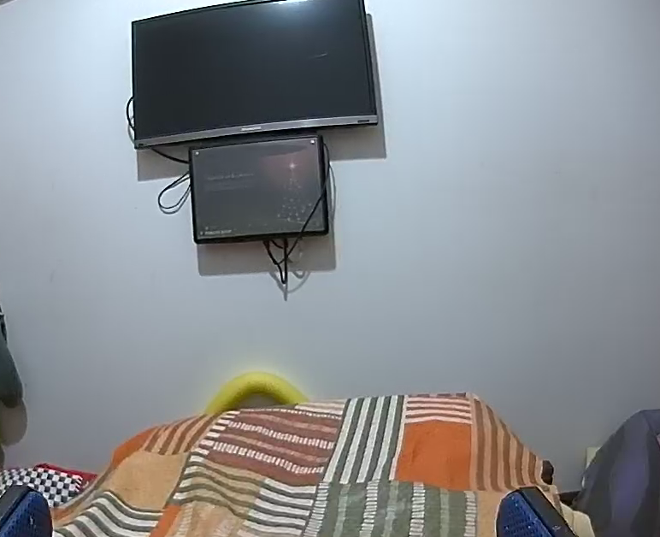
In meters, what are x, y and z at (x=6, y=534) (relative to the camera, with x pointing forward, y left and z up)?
(0.079, 0.063, -0.050)

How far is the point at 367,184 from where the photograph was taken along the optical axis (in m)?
1.552

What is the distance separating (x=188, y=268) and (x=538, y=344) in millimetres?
1105

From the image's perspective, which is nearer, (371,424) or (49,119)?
(371,424)

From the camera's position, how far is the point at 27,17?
156.7 cm

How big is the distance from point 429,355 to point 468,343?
5.00 inches

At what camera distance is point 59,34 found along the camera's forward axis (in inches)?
61.62

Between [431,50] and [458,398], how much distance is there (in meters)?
1.088

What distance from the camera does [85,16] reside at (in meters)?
1.559

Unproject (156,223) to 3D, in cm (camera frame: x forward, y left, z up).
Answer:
(158.0, 53.1, 14.8)

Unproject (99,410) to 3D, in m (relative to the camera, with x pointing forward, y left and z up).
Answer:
(1.610, 0.772, -0.466)

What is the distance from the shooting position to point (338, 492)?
2.238 feet

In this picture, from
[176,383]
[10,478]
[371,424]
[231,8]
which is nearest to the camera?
[371,424]

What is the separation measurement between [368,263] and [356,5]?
0.789 meters

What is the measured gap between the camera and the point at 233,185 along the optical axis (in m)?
1.489

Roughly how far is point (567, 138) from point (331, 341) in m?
0.986

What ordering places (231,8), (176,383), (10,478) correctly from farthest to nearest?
(176,383), (231,8), (10,478)

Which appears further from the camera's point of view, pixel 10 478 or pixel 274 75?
pixel 274 75

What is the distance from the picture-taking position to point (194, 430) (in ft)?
2.632

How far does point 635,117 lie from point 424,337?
1.039 m

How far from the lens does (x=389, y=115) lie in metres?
1.539

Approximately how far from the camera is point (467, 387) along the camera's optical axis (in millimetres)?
1565
